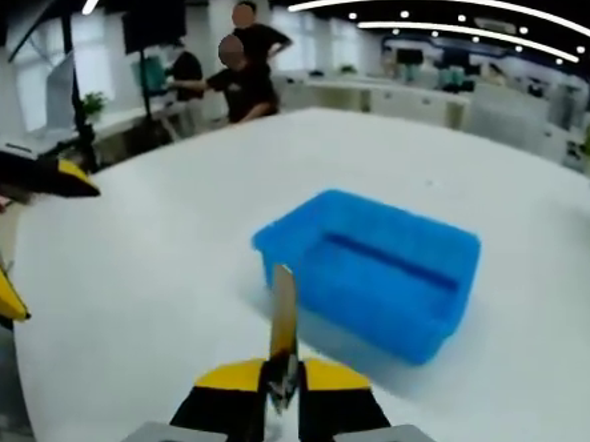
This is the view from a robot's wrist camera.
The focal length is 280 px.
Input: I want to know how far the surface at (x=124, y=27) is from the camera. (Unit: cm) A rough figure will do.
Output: 144 centimetres
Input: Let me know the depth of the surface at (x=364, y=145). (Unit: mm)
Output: 630 millimetres
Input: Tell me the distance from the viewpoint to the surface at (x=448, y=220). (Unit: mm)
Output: 339 millimetres
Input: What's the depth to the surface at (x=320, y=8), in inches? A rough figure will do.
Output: 164 inches
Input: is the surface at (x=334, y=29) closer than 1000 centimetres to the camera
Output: Yes
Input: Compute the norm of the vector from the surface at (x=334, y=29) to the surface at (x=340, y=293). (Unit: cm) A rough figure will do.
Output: 571 centimetres
